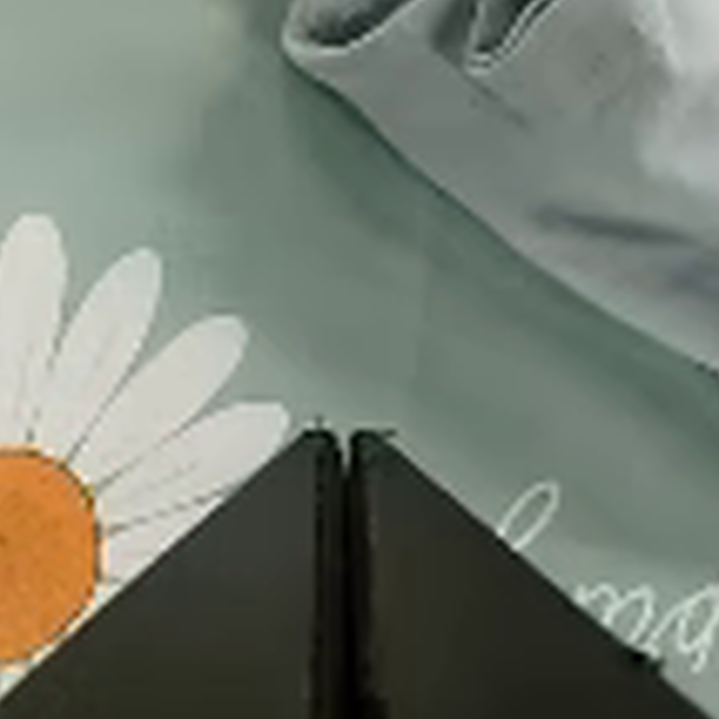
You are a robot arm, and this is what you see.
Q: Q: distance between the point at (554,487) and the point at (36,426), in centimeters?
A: about 11.6cm
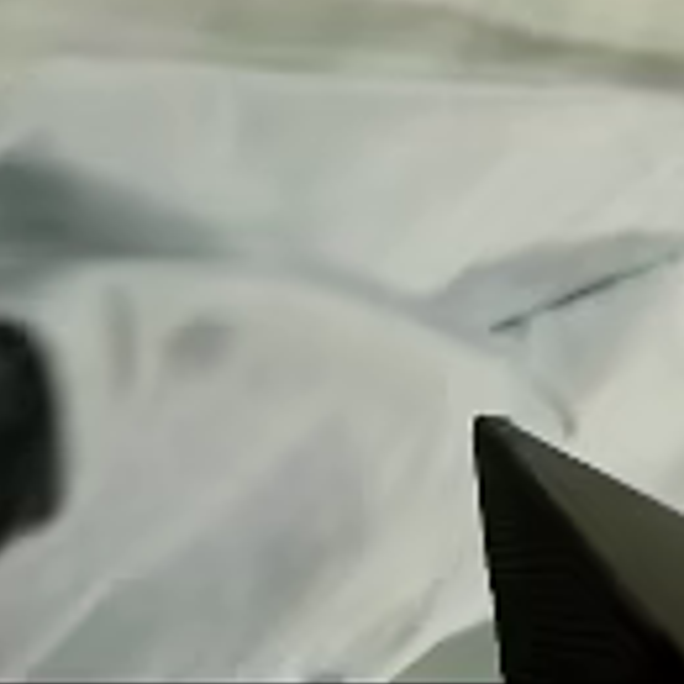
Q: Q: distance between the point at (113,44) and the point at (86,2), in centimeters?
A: about 0.9cm
